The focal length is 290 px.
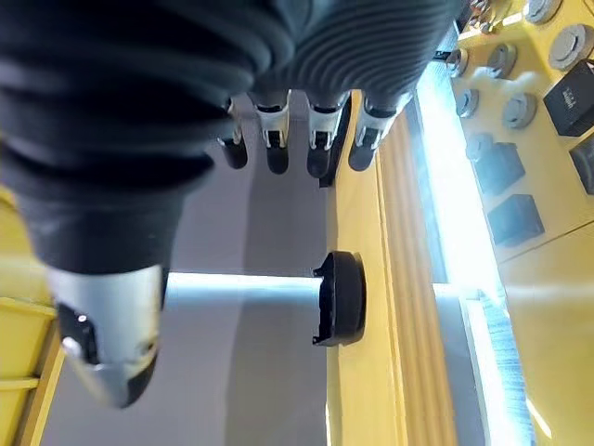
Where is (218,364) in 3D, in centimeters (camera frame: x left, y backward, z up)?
(19.6, -90.7, -39.5)

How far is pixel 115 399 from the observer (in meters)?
0.087

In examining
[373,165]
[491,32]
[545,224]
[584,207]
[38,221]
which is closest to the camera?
[38,221]

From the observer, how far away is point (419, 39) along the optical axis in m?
0.070

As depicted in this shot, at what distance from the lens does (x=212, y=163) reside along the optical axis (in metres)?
0.072

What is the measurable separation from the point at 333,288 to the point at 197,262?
2.391 feet

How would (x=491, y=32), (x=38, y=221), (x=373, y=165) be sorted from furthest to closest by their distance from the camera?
(x=491, y=32), (x=373, y=165), (x=38, y=221)

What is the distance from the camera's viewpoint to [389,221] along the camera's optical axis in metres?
0.321

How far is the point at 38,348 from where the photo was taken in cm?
66.1

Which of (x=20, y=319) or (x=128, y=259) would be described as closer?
(x=128, y=259)

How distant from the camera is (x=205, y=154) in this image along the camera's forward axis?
7.0 cm

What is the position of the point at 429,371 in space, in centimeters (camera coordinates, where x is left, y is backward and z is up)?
(-13.4, -26.6, -12.2)

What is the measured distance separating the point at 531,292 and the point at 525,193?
0.224 metres

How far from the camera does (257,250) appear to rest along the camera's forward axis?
3.474ft

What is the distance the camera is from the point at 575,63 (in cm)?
54.4

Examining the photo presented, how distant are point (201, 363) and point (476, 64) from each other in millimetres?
1239

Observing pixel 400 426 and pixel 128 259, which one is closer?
pixel 128 259

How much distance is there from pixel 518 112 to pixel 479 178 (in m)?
0.198

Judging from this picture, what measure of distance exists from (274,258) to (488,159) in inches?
27.89

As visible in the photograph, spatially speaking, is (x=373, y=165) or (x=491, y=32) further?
(x=491, y=32)

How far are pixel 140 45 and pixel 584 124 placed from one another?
2.487ft

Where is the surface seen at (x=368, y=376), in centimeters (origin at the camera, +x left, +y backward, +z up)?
(-9.9, -33.0, -15.8)

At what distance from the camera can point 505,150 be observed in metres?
0.744
